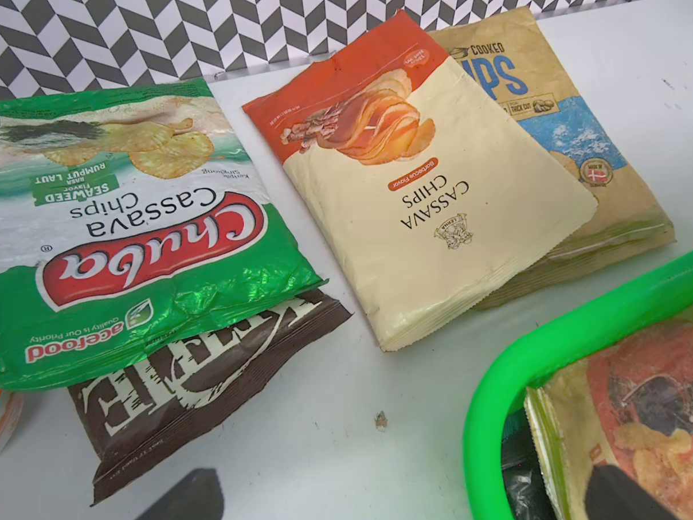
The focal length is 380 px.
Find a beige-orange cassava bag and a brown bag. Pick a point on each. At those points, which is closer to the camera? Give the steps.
Beige-orange cassava bag: pixel (438, 198), depth ≈ 33.1 cm
Brown bag: pixel (499, 48), depth ≈ 42.8 cm
Depths: 33.1 < 42.8
Closer to the camera: beige-orange cassava bag
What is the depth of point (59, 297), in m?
0.25
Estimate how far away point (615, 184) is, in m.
0.36
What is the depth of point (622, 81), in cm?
47.8
